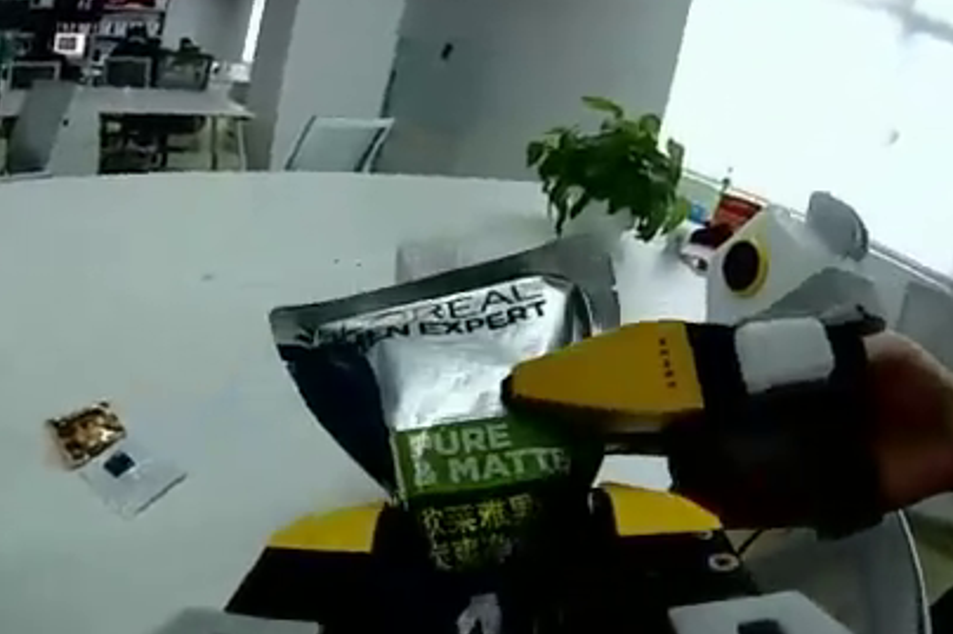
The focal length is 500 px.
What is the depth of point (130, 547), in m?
0.221
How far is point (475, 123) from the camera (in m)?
3.373
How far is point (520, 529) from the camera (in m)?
0.104
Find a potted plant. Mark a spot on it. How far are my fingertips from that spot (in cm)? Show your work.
Where the fingertips would meet: pixel (471, 456), depth ≈ 12.4 cm
Potted plant: pixel (614, 166), depth ≈ 103.7 cm
Forward = object depth − fingertip depth = 103.7 − 12.4 = 91.3 cm
Right of the fingertips ≈ 29.0 cm
Down from the fingertips ≈ -26.2 cm
Total distance = √(forward² + right² + down²) = √(91.3² + 29.0² + (-26.2)²) = 99.3 cm
